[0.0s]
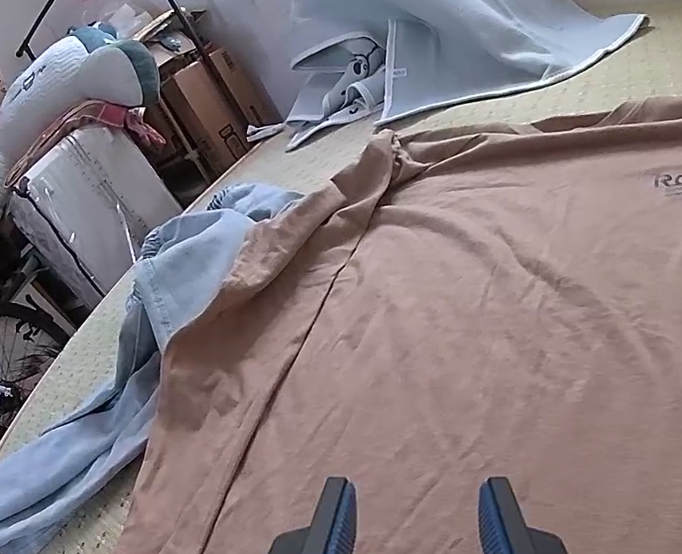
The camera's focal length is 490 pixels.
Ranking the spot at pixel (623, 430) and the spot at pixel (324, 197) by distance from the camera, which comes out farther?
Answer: That's the spot at pixel (324, 197).
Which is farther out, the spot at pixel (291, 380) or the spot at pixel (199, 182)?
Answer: The spot at pixel (199, 182) is further.
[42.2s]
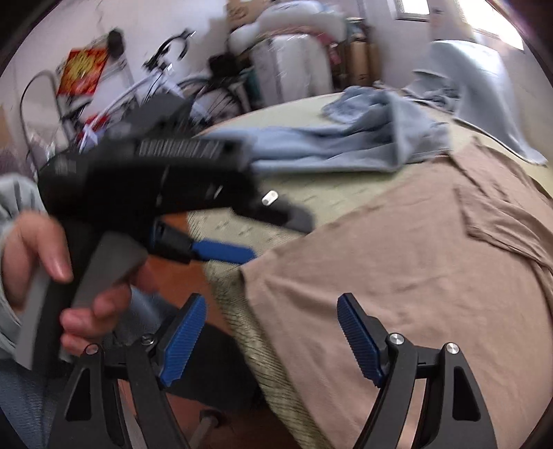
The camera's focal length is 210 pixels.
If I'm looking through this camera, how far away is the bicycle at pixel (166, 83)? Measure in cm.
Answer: Around 90.6 cm.
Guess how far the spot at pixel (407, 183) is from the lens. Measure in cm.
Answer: Looks like 24.9 cm.
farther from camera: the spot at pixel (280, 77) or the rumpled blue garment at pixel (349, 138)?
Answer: I'd go with the spot at pixel (280, 77).
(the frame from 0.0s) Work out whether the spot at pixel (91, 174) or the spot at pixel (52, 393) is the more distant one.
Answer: The spot at pixel (91, 174) sits farther back.
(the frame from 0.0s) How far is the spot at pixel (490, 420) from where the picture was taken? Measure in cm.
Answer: That's 26.3 cm.
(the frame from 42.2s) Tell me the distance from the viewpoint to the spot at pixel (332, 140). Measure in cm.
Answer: About 33.3 cm.
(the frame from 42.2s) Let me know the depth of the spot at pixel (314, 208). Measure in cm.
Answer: It's about 25.1 cm away.
